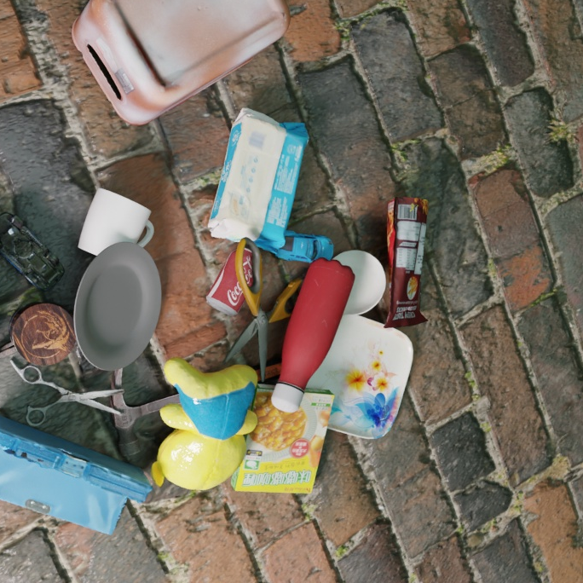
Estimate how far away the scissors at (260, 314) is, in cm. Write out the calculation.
Edge pixels: (301, 277), (261, 379)
Physical span across the line of sight ~ 16.3 cm
Span in the image = sqrt((301 - 261)**2 + (379 - 277)**2) = 110 px
Focal length ~ 780 px
Depth = focal length * physical span / span in the image = 780 * 16.3 / 110 = 115.6 cm
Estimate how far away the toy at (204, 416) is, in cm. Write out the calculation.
Edge pixels: (187, 361), (187, 489)
Physical span across the line of sight ~ 18.2 cm
Span in the image = 489 - 361 = 128 px
Depth = focal length * physical span / span in the image = 780 * 18.2 / 128 = 110.9 cm
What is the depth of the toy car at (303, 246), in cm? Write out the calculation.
Edge pixels: (274, 251), (330, 259)
Physical span across the line of sight ~ 9.0 cm
Span in the image = sqrt((330 - 274)**2 + (259 - 251)**2) = 57 px
Depth = focal length * physical span / span in the image = 780 * 9.0 / 57 = 123.2 cm
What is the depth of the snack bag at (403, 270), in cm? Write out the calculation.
Edge pixels: (407, 196), (405, 326)
Physical span across the line of sight ~ 20.9 cm
Span in the image = sqrt((407 - 405)**2 + (326 - 196)**2) = 130 px
Depth = focal length * physical span / span in the image = 780 * 20.9 / 130 = 125.4 cm
